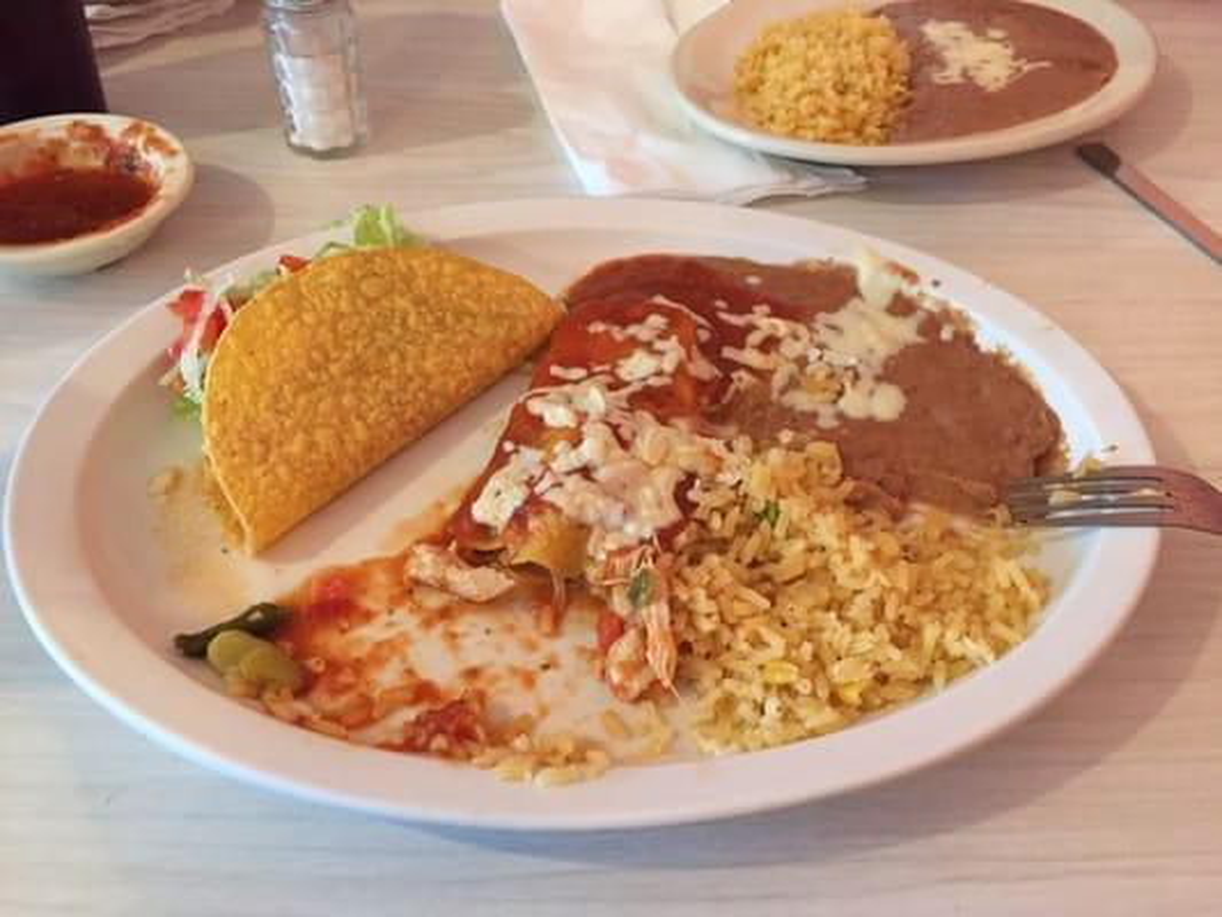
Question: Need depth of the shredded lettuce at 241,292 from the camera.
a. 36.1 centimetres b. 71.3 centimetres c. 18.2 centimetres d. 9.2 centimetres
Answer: b.

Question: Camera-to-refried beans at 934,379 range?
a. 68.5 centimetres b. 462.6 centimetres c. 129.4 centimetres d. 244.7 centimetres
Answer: a.

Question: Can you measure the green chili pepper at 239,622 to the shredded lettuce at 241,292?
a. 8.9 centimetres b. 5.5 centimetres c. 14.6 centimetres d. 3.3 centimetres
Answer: c.

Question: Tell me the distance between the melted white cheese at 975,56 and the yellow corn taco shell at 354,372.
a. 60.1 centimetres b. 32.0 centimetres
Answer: b.

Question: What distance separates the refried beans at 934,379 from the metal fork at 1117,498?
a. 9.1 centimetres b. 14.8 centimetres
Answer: a.

